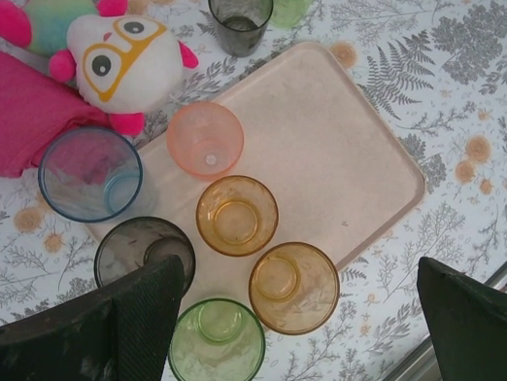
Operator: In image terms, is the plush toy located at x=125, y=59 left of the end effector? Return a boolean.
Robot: True
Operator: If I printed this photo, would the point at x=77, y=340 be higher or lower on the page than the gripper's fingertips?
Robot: Lower.
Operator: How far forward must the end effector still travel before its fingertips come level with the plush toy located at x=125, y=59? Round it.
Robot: 29cm.
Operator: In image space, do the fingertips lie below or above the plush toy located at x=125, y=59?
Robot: Below.
